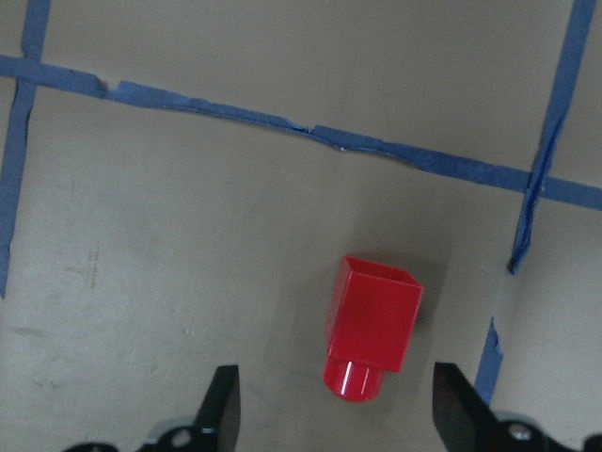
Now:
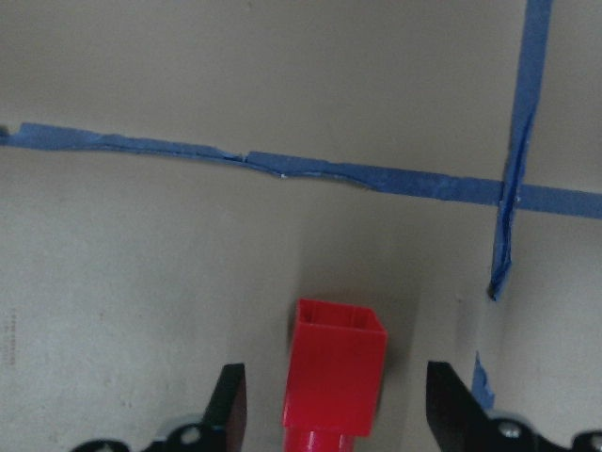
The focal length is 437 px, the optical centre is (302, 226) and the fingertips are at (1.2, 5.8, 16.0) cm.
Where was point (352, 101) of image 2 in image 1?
[408, 90]
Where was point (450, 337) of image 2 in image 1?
[470, 301]
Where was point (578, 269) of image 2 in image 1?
[587, 255]
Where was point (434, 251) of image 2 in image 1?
[465, 226]
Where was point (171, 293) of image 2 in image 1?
[235, 240]
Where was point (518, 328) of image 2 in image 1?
[530, 299]
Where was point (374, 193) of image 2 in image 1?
[419, 171]
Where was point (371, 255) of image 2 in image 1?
[410, 224]
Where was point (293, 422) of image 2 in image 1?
[336, 352]
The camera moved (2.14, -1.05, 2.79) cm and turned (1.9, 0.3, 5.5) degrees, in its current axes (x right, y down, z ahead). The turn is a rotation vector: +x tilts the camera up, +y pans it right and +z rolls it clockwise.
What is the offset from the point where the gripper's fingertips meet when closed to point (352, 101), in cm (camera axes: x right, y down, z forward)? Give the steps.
Same point in image 1: (408, 90)
Lens distortion: small
Without the rotation = (408, 90) rotated by (-1.9, -0.3, -5.5) degrees = (392, 97)
Parallax in x = 392 - 352 = 40 px
Pixels from centre = 392 - 302 = 90 px
Depth = (focal length * move right - pixels from centre * move ahead) / parallax = (437 * 2.14 - 90 * 2.79) / 40 = (935.18 - 251.1) / 40 = 684.08 / 40 = 17.1 cm
Right of the camera = (x - centre x) * depth / focal length = (352 - 302) * 17.1 / 437 = 2.0 cm
Down from the camera = (y - centre y) * depth / focal length = (101 - 226) * 17.1 / 437 = -4.9 cm
From the fingertips = (right, down, depth) - fingertips = (2.0, -4.9, 17.1) - (1.2, 5.8, 16.0) = (0.8, -10.7, 1.1) cm
Would the fingertips close on that exact spot? no
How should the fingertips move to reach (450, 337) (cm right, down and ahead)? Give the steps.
Same point in image 1: (470, 301)
Lens distortion: small
Without the rotation = (470, 301) rotated by (-1.9, -0.3, -5.5) degrees = (475, 299)
Parallax in y = 299 - 337 = -38 px
Pixels from centre = 299 - 226 = 73 px
Depth = (focal length * move down - pixels from centre * move ahead) / parallax = (437 * (-1.05) - 73 * 2.79) / (-38) = (-458.85 - 203.67) / (-38) = -662.52 / (-38) = 17.4 cm
Right of the camera = (x - centre x) * depth / focal length = (450 - 302) * 17.4 / 437 = 5.9 cm
Down from the camera = (y - centre y) * depth / focal length = (337 - 226) * 17.4 / 437 = 4.4 cm
From the fingertips = (right, down, depth) - fingertips = (5.9, 4.4, 17.4) - (1.2, 5.8, 16.0) = (4.7, -1.4, 1.4) cm
Would the fingertips close on that exact spot? no
